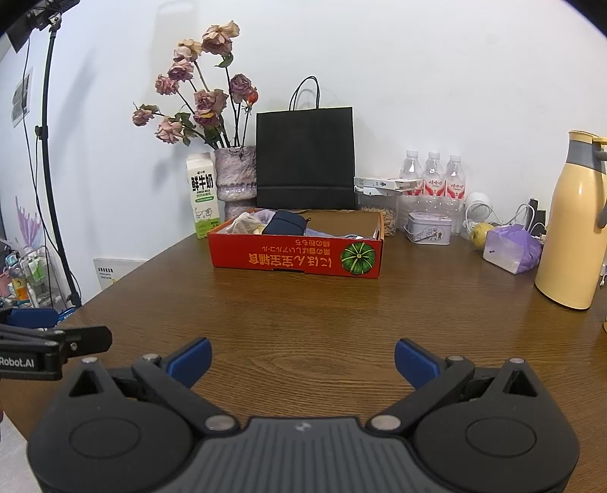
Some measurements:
<question>Distance from the dark blue pouch at pixel [283, 224] to the purple bag at pixel [512, 243]?</question>
<answer>About 48.4 cm.</answer>
<question>The small tin at pixel [429, 228] is how far from the camera?</question>
<answer>The depth is 63.3 cm.</answer>
<question>Relative to the camera, is the green-yellow fruit at pixel [481, 231] nearer than the purple bag at pixel [512, 243]? Yes or no?</question>
<answer>No.</answer>
<question>Say whether the dark blue pouch at pixel [283, 224] is located less than 100 cm from the camera that shot this. Yes or no?</question>
<answer>Yes.</answer>
<question>Which is nearest the camera out of pixel [426, 209] and pixel [119, 176]?</question>
<answer>That would be pixel [426, 209].</answer>
